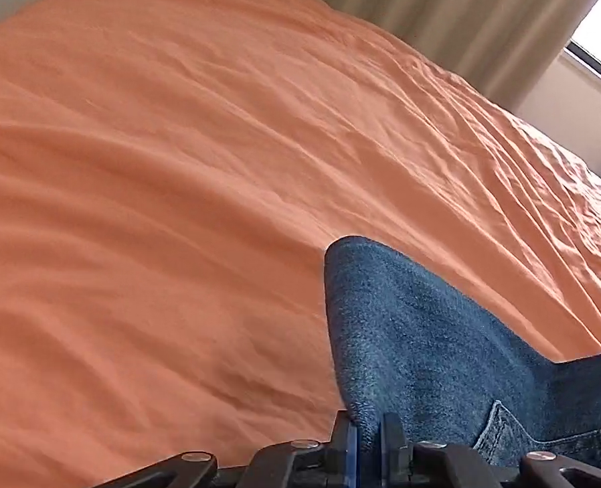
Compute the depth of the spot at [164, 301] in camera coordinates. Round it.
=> 0.34 m
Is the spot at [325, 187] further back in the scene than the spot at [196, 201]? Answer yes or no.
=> Yes
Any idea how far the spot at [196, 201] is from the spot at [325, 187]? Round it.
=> 0.15 m
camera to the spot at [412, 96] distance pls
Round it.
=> 0.78 m
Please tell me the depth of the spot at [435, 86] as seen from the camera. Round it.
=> 0.85 m
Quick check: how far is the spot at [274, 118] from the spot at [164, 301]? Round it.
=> 0.28 m
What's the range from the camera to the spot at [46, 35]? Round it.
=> 0.48 m
